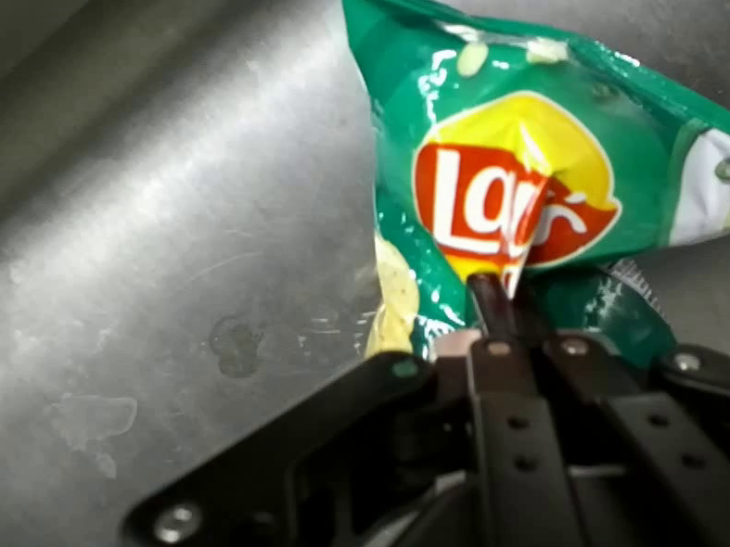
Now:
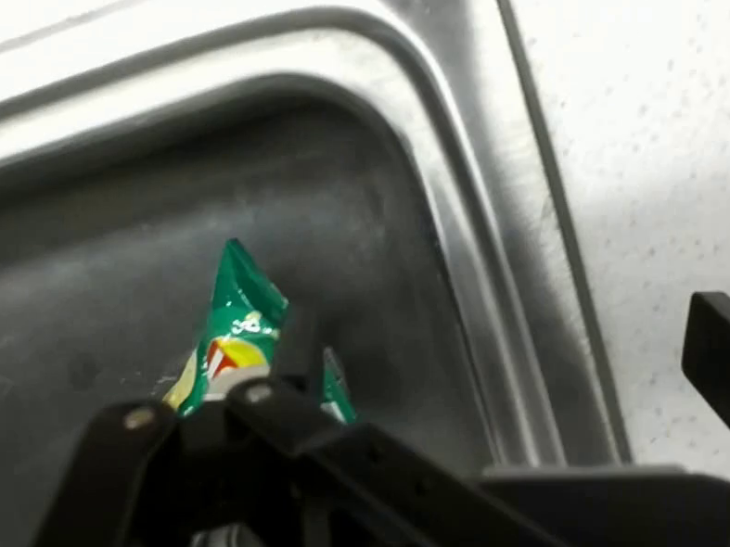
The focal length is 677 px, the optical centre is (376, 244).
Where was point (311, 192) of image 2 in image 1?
out of view
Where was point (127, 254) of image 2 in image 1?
[242, 125]
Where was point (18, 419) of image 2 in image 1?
[163, 455]
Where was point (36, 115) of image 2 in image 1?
out of view
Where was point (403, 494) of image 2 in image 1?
on the gripper
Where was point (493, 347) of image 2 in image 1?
out of view
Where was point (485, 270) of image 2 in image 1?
out of view
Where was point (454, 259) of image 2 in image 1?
out of view
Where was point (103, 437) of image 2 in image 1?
on the gripper
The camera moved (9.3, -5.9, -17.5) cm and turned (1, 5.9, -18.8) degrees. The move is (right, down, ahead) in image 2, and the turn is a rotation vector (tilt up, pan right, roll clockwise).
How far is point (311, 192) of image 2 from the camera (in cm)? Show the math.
In image 1: out of view, so can't triangulate
Depth ≈ 38.7 cm
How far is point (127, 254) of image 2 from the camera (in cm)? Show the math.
In image 1: (242, 125)
Lens distortion: small
Corrected for the turn = (242, 125) rotated by (-1, -5.9, 18.8) degrees = (215, 85)
Shift in y = 85 − 254 = -169 px
Pixels from centre = 85 − 244 = -159 px
Depth = (focal length × move down − pixels from centre × move ahead) / shift = (677 × (-5.9) − (-159) × (-17.5)) / (-169) = (-3994.3 − 2782.5) / (-169) = -6776.8 / (-169) = 40.1 cm
